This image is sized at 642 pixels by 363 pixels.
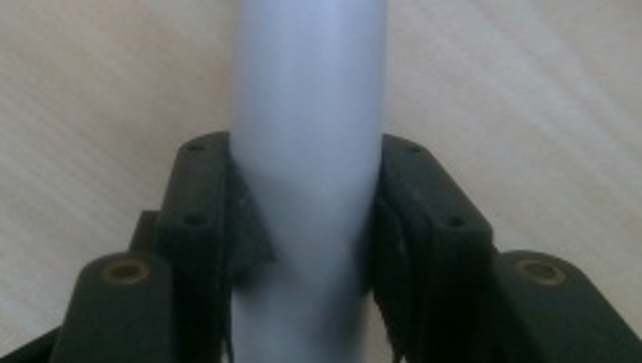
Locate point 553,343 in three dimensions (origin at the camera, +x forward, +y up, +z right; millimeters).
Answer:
(62, -16, 23)

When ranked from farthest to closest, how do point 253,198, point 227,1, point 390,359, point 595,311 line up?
point 390,359
point 227,1
point 253,198
point 595,311

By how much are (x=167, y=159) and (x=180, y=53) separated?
2.6 cm

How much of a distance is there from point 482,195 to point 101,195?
0.096 m

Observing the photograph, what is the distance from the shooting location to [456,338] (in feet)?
0.259

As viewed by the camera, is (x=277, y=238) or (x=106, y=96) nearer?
(x=277, y=238)

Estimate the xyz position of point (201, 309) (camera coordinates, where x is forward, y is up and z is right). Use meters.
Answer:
(0.073, -0.016, -0.015)

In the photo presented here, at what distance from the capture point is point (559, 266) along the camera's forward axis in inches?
2.94

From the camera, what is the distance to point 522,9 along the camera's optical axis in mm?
144

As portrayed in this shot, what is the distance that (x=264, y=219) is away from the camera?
87mm

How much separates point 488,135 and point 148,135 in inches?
3.32

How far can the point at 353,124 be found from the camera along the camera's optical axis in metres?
0.086

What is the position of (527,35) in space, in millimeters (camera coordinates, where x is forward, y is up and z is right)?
(145, 36, 50)

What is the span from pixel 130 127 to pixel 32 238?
0.125 feet

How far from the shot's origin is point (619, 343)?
0.205 ft

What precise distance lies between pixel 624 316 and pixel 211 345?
0.422 ft

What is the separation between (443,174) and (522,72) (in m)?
0.070

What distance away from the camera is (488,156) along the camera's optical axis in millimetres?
150

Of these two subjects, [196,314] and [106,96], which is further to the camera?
[106,96]

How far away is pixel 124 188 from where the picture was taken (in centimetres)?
13.9

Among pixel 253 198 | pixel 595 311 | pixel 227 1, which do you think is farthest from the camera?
pixel 227 1

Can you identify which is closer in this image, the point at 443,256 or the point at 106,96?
the point at 443,256

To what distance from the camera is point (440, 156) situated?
0.148 meters
